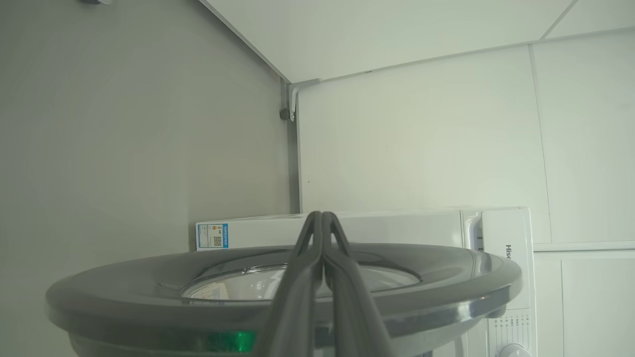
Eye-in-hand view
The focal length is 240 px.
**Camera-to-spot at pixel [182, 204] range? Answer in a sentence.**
That's 0.623 meters.

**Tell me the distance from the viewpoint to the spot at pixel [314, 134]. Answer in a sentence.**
It's about 1.081 meters away.

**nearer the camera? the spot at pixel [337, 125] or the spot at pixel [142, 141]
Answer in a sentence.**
The spot at pixel [142, 141] sits closer.

